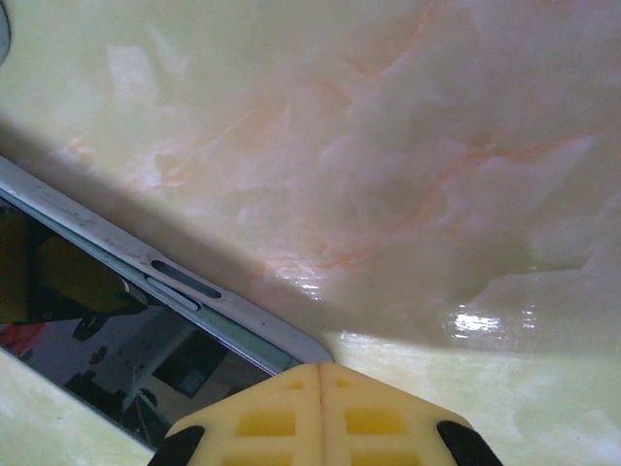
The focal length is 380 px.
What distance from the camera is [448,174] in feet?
0.279

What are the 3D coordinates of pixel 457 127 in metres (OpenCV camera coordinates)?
(0.031, -0.023, 0.081)

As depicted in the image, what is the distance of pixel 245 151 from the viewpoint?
97 millimetres

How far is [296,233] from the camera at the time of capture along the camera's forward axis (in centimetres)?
10.0

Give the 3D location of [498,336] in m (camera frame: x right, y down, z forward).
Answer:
(0.047, 0.026, 0.095)

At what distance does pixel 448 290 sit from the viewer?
0.094m

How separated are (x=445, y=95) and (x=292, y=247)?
0.171ft

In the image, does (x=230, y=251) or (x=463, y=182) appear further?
(x=230, y=251)

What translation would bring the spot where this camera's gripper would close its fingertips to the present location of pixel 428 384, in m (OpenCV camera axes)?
(0.030, 0.006, 0.012)

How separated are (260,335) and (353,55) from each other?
7.2 centimetres

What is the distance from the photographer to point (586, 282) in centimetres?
8.5

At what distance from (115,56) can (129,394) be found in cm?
10.7

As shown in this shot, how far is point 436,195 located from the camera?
3.44 inches

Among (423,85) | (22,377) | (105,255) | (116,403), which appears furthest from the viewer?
(22,377)

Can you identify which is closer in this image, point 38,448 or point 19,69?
point 19,69

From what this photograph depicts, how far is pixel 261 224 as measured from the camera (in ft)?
0.336

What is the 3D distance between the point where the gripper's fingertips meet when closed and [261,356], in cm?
1.6

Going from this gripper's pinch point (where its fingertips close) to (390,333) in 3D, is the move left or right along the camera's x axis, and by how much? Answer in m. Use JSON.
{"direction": "right", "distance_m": 0.019}

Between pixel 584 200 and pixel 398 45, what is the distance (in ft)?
0.168

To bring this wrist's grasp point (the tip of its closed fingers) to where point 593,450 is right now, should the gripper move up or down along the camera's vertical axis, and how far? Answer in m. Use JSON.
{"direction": "down", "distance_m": 0.020}

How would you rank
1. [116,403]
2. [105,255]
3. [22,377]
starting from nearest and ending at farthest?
[105,255]
[116,403]
[22,377]

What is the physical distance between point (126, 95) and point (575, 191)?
11.1 cm

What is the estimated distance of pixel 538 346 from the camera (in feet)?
0.304

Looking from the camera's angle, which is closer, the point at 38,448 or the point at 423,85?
the point at 423,85

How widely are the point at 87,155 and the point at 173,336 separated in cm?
5.9

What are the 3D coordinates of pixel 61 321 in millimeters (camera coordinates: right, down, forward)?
(-85, 30, 126)

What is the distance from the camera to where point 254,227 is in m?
0.103
